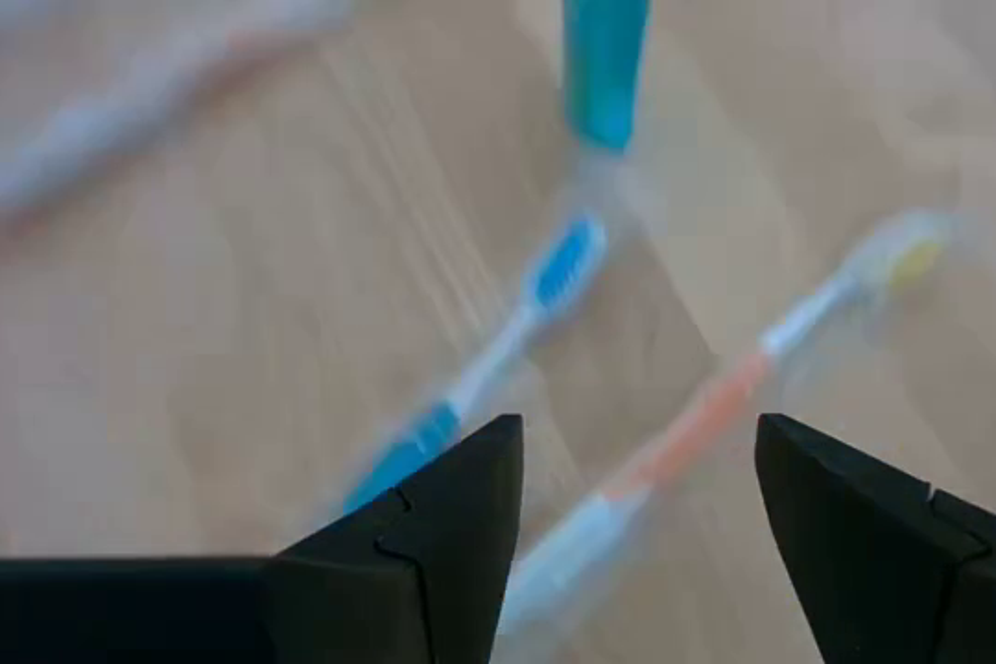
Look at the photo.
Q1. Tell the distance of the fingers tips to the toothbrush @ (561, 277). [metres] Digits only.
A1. 0.080

